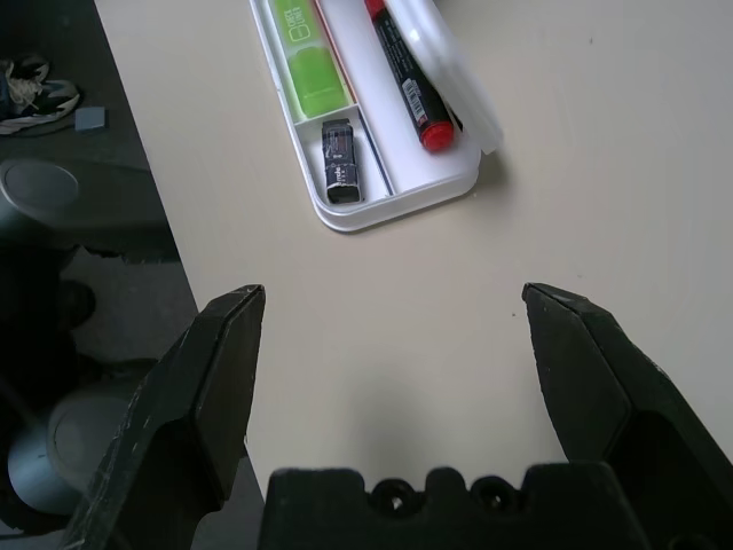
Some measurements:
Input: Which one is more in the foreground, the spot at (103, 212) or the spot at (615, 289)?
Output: the spot at (615, 289)
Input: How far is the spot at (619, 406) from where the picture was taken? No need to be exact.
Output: 8 cm
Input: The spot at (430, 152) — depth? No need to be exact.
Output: 23 cm
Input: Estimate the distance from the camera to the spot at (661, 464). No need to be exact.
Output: 7 cm
